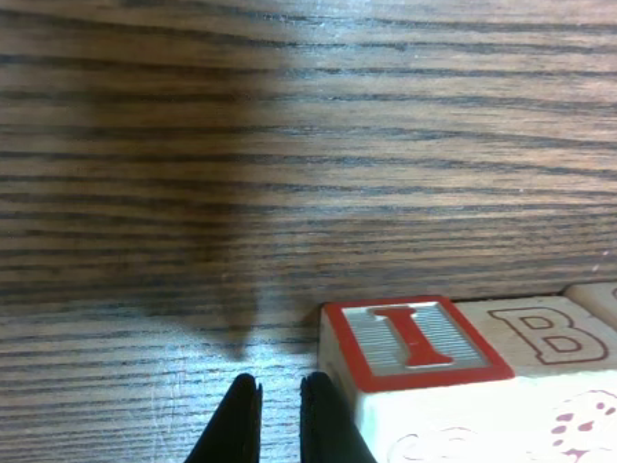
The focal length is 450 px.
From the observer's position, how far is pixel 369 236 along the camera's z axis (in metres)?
0.098

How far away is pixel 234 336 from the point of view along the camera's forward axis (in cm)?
10.2

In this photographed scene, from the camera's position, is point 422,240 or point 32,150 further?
point 422,240

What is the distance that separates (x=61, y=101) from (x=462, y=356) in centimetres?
8.7

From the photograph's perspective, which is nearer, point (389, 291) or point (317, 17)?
point (317, 17)

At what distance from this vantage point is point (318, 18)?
80mm

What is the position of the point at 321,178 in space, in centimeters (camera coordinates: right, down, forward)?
(0.2, -1.1, 9.1)

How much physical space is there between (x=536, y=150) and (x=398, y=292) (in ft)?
0.138

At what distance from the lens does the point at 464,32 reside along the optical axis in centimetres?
8.6

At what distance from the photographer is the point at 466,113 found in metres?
0.092

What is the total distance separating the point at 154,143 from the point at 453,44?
2.33 inches

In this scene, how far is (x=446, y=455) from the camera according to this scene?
0.277ft

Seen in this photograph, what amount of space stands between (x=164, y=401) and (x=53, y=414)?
0.026 m

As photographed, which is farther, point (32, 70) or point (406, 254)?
point (406, 254)

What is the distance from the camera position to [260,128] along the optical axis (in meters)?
0.085

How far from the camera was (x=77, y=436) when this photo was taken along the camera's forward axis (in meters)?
0.104

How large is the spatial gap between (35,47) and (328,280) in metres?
0.072

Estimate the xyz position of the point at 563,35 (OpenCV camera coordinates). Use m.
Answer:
(0.049, -0.038, 0.090)

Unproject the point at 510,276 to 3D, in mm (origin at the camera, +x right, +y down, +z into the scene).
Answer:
(48, 11, 110)

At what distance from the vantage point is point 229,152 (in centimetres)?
8.6
